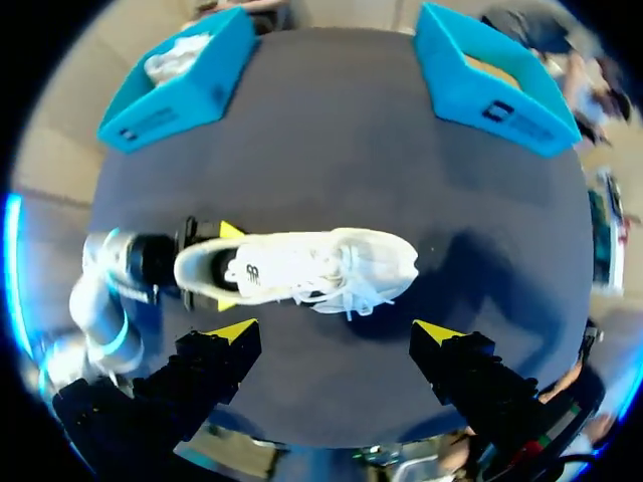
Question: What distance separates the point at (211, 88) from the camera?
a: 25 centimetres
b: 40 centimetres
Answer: a: 25 centimetres

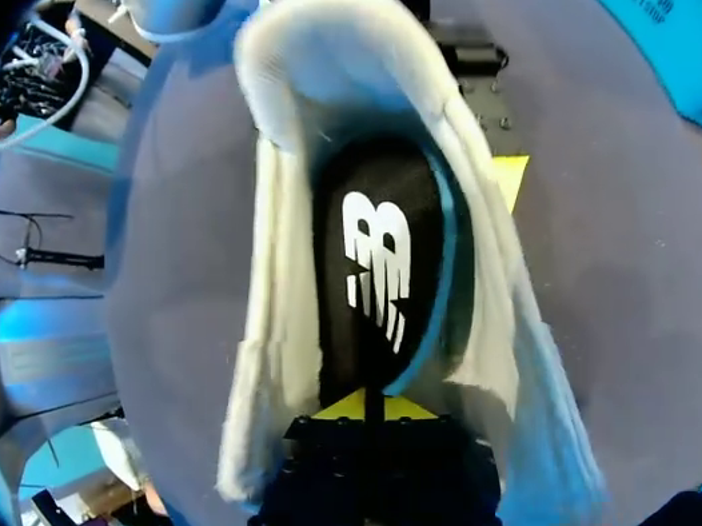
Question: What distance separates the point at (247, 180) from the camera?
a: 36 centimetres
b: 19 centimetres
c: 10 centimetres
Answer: b: 19 centimetres

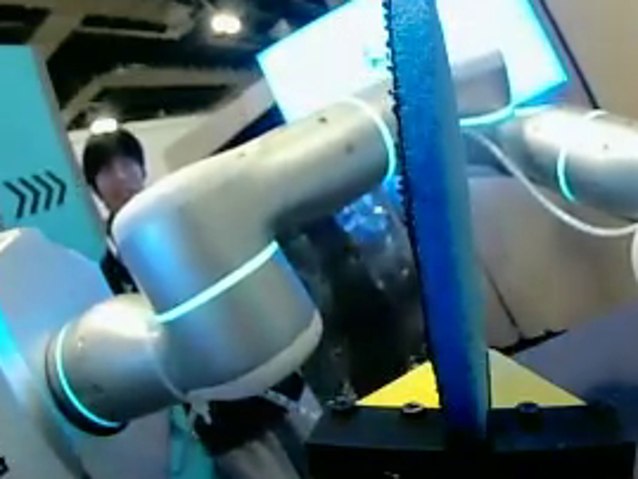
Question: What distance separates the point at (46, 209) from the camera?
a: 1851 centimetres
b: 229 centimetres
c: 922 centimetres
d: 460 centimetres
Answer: b: 229 centimetres

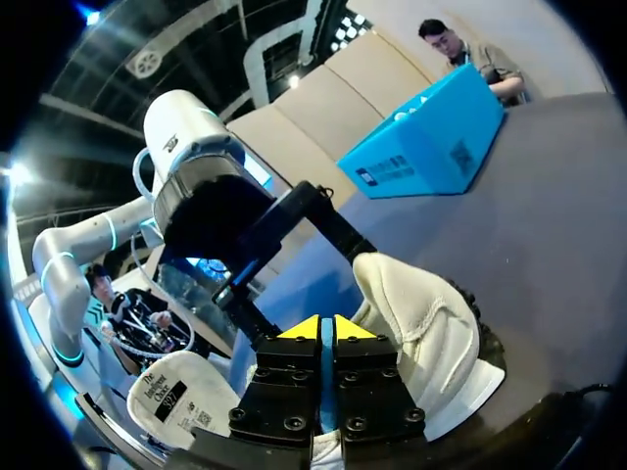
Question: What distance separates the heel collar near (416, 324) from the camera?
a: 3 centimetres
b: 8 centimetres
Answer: b: 8 centimetres

